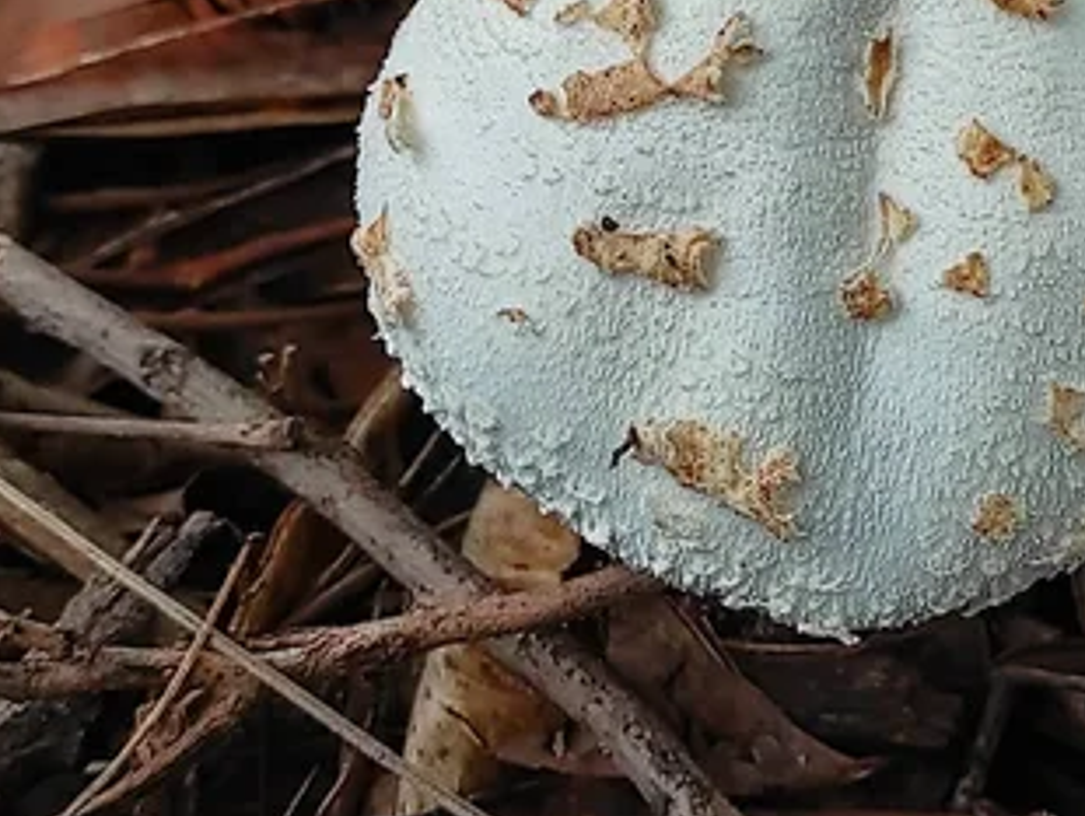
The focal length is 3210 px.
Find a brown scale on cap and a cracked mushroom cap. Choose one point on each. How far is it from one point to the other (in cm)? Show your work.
Brown scale on cap: at (638, 68), depth ≈ 31.4 cm
Cracked mushroom cap: at (831, 183), depth ≈ 31.9 cm
Difference across the image ≈ 2.2 cm
Depth difference = 31.9 - 31.4 = 0.5 cm
Total distance = sqrt(difference across the image^2 + depth difference^2) = sqrt(2.2^2 + 0.5^2) = 2.3 cm
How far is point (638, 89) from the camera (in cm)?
31.4
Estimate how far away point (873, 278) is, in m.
0.317
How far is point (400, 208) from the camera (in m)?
0.327
